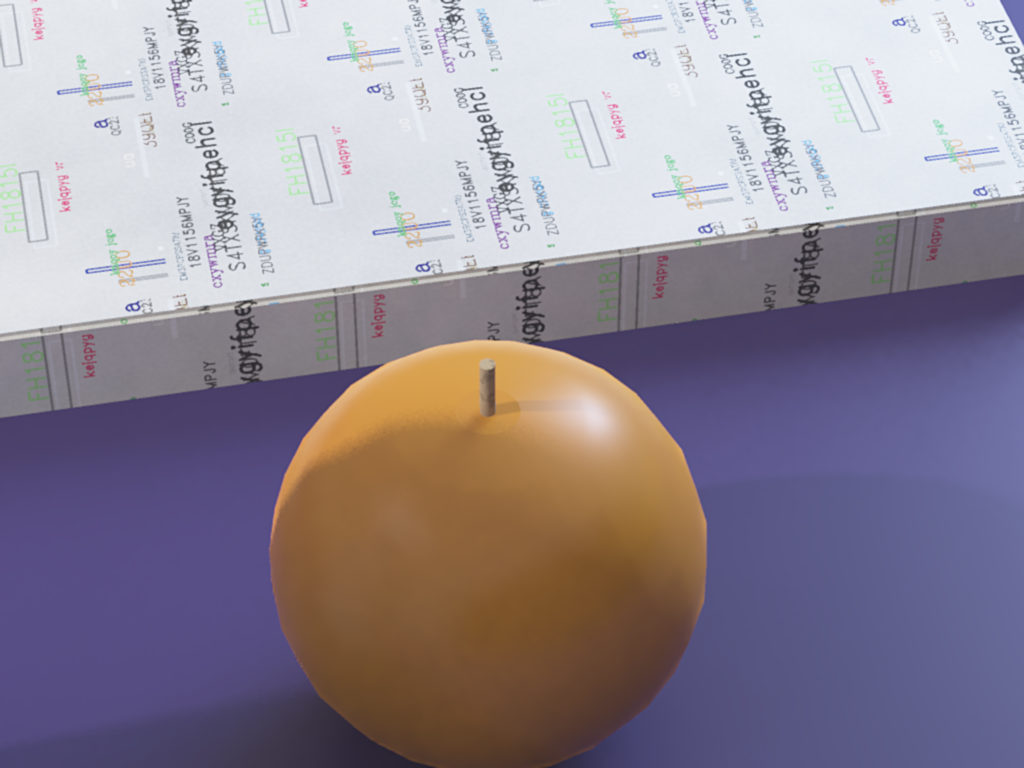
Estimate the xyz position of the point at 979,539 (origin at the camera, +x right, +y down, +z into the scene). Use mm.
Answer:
(83, 28, 557)

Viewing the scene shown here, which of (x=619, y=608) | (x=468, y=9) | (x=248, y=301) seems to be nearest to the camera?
(x=619, y=608)

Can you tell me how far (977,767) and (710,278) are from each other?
117 millimetres

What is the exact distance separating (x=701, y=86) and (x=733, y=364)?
6.2 centimetres

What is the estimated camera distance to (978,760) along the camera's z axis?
521 mm

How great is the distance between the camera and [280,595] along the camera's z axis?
0.498m

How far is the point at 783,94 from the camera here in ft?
2.022

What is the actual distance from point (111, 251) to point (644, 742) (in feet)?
0.465

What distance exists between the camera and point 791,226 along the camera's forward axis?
58.8 cm

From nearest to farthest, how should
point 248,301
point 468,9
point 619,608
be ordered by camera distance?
point 619,608 < point 248,301 < point 468,9

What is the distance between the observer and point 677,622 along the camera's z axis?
0.493m

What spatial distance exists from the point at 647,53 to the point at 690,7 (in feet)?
0.058

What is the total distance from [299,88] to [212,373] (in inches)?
2.67

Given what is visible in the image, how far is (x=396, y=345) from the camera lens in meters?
0.587

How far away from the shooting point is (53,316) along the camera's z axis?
1.870 ft

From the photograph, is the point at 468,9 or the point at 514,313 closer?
the point at 514,313

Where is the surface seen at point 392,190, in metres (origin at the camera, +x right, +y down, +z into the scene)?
(-0.023, -0.037, 0.595)

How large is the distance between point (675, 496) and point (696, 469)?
77 millimetres

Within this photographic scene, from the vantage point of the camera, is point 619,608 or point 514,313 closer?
point 619,608

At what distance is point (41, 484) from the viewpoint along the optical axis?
1.861 ft

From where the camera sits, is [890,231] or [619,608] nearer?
[619,608]

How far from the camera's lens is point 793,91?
61.7cm

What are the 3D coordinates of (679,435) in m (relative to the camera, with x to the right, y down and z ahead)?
(0.031, 0.009, 0.576)
